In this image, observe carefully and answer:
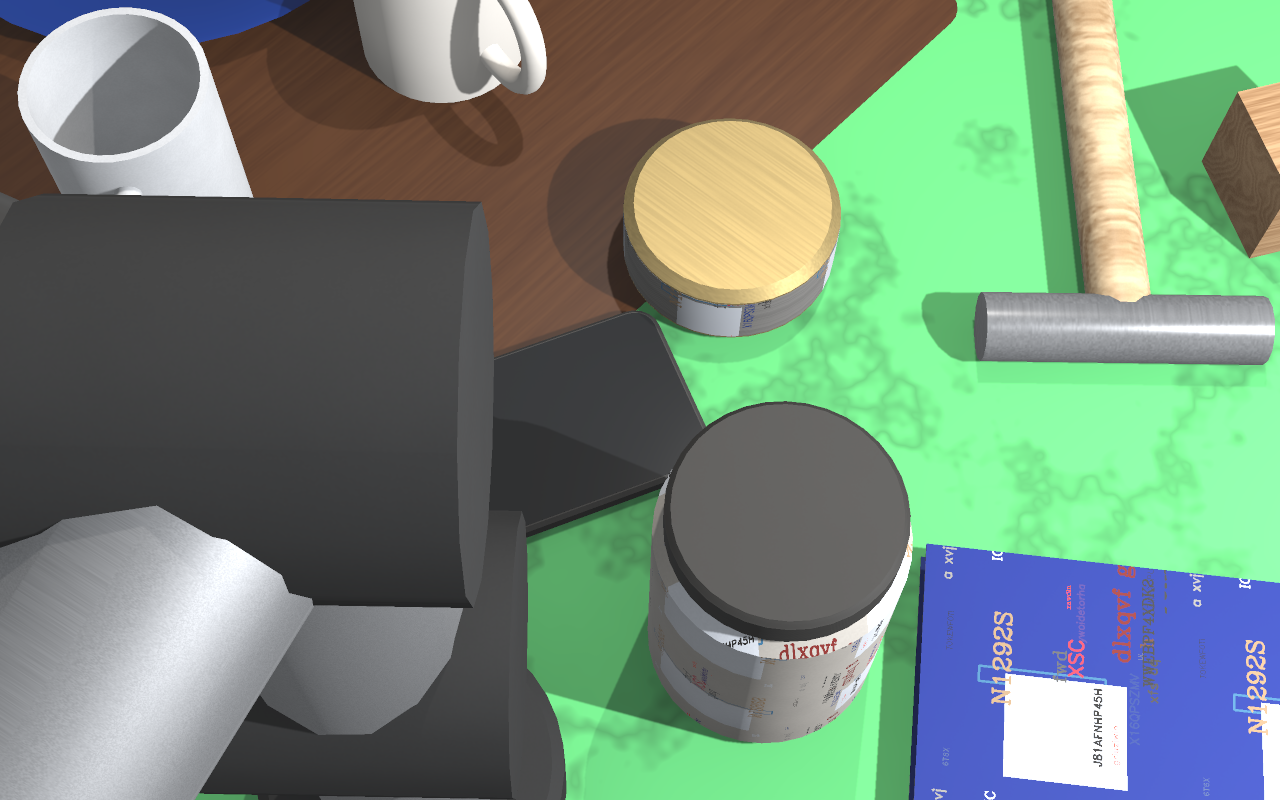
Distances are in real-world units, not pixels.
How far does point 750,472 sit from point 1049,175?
26.3 cm

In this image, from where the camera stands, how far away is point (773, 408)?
0.56 metres

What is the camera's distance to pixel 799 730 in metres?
0.62

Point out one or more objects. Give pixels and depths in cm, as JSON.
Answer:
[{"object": "can", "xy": [730, 227], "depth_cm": 69.1}, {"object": "hammer", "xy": [1112, 243], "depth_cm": 70.1}]

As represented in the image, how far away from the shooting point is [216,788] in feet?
1.54

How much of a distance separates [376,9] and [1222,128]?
343 mm

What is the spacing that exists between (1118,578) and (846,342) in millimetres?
140

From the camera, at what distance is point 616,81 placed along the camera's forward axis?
763 mm

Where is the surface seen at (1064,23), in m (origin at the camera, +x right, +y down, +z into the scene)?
(0.179, -0.158, 0.755)

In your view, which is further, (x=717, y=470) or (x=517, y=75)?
(x=517, y=75)

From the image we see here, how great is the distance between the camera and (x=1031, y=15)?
2.562 ft

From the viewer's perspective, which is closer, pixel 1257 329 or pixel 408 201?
pixel 408 201

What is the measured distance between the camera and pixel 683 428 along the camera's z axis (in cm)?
68.2

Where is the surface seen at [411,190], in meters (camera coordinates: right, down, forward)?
(-0.094, -0.086, 0.738)

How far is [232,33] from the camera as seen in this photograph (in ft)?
2.46

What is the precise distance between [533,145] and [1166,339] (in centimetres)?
26.7

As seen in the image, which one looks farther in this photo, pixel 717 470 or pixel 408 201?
pixel 717 470

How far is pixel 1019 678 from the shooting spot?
0.63 meters
